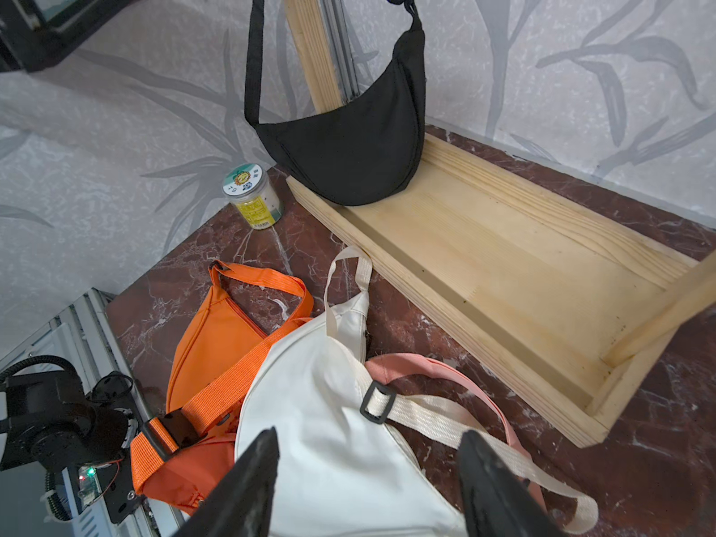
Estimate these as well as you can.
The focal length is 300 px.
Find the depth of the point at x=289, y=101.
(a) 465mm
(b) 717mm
b
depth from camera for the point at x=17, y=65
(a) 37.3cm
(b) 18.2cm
b
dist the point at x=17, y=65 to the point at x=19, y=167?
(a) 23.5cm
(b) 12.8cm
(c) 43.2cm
c
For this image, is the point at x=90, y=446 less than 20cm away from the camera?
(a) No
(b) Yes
a
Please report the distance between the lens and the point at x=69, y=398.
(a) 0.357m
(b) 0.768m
a
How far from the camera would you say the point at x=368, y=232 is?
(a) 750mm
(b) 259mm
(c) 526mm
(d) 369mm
c
